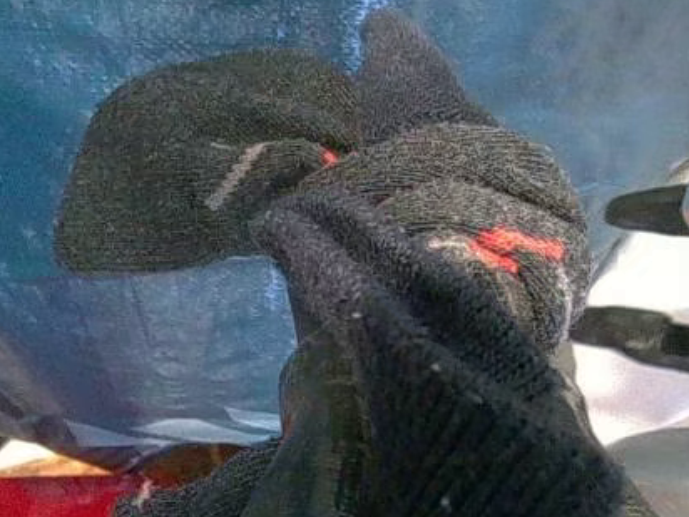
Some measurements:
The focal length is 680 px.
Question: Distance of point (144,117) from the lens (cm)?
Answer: 11.1 centimeters

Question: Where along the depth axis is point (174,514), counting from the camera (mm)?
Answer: 93 millimeters

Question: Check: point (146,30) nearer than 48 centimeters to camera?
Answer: yes

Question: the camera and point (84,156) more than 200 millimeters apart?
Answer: no

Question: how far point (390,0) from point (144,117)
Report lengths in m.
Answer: 0.152 meters

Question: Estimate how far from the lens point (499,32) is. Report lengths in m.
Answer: 0.276 meters

